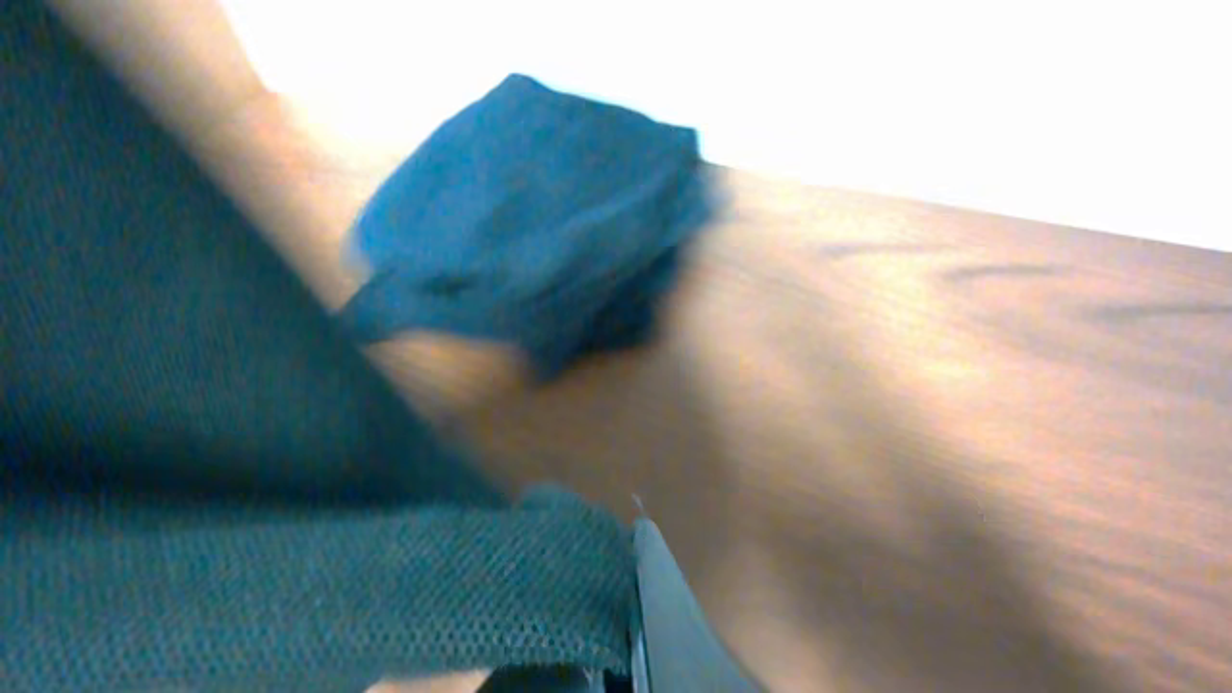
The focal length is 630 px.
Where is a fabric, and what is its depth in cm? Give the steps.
Pixel: (532, 220)
Edges: (382, 188), (670, 280)
Apparent size = sqrt((670 - 382)^2 + (280 - 188)^2) = 302 px
Real size: about 23.5 cm
Depth = focal length * real size / apparent size = 630 * 23.5 / 302 = 49.0 cm
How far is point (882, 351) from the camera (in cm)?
44.9
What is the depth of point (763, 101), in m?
0.539
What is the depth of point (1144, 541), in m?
0.348
